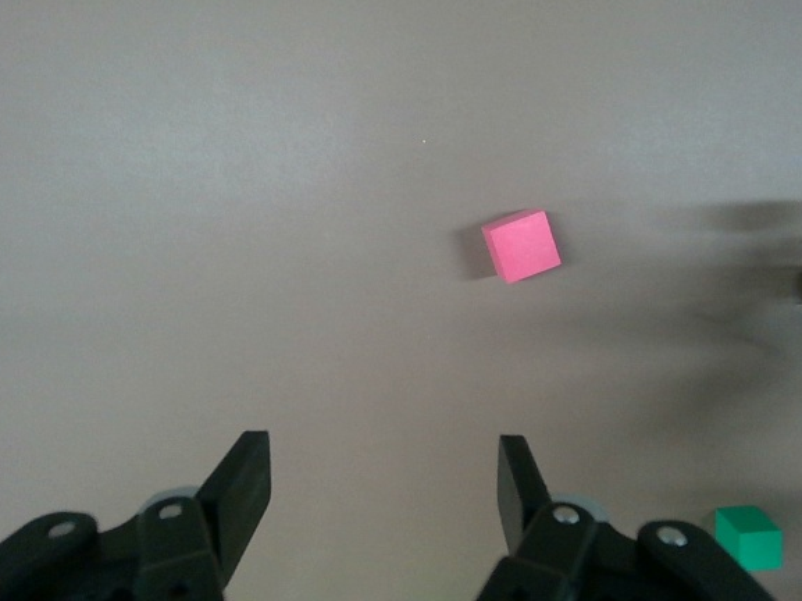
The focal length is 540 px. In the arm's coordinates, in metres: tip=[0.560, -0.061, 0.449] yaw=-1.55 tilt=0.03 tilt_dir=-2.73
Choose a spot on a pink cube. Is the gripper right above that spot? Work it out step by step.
Pink cube: pixel (521, 246)
Spot straight below the gripper: (404, 282)
Gap right in the image ≈ 0.122 m
Gap up in the image ≈ 0.042 m
Image right, in the arm's axes = (cos(yaw), sin(yaw)) = (cos(-1.55), sin(-1.55)) = (0.021, -1.000)
Image up, in the arm's axes = (-sin(yaw), cos(yaw)) = (1.000, 0.021)
Move = gap right · image right + gap up · image up = 0.122 · (0.021, -1.000) + 0.042 · (1.000, 0.021) = (0.045, -0.121) m
Target = tip + move = (0.560, -0.061) + (0.045, -0.121) = (0.605, -0.182) m
Distance to move = √(0.045² + (-0.121)²) = 0.129 m
Lined up (within 0.02 m)? 0.129 ≥ 0.02, so no
